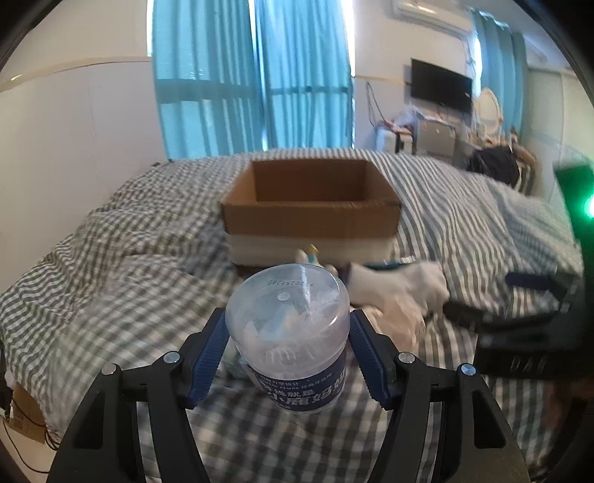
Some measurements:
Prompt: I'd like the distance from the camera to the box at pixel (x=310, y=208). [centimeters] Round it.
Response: 24

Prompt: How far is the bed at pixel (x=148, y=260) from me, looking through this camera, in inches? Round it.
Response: 12

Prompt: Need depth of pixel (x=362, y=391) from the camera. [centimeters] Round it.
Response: 17

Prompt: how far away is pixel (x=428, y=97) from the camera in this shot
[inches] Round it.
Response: 58

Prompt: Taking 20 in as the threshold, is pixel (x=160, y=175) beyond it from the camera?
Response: Yes.

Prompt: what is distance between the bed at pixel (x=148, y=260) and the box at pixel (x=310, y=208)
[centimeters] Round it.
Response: 26

